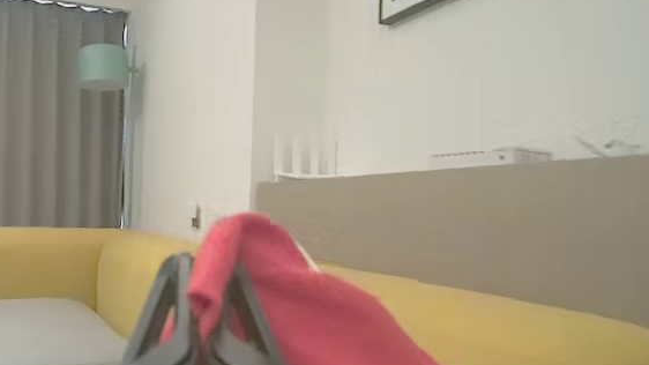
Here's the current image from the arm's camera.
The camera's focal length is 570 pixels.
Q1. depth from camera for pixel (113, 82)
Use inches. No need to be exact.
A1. 119

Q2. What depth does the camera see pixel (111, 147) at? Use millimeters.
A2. 3533

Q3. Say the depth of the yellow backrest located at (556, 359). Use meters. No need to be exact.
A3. 0.63

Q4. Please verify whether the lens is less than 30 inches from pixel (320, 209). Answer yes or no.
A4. no

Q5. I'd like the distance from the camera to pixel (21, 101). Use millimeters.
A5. 3243

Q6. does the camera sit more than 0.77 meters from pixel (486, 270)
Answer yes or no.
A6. yes

